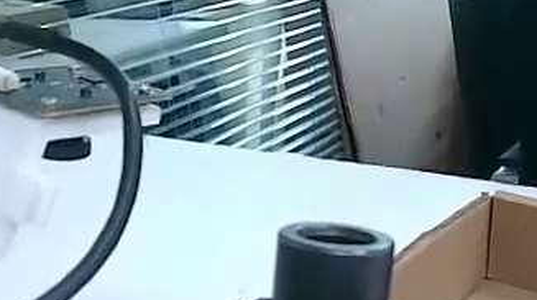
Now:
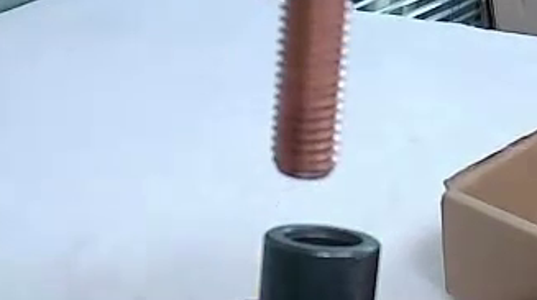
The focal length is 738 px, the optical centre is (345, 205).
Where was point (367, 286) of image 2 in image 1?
on the gripper
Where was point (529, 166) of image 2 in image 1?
out of view
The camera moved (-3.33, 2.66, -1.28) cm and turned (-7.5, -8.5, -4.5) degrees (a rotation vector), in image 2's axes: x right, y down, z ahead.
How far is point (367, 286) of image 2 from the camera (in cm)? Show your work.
In image 1: it moves with the camera, so can't triangulate
Depth ≈ 11.8 cm
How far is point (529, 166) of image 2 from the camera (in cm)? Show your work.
In image 1: out of view, so can't triangulate
Depth ≈ 27.2 cm
